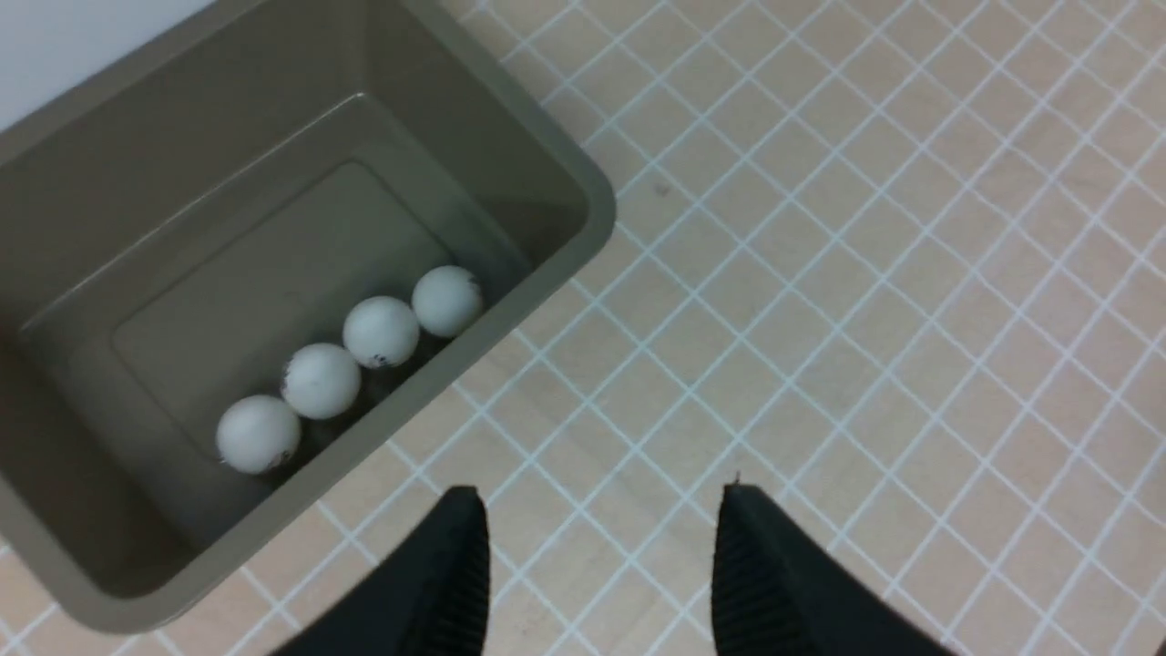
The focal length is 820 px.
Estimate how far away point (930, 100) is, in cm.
57.4
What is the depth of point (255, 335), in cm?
45.9
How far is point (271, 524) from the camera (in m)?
0.35
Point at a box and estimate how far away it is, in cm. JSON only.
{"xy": [183, 137], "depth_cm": 44.0}
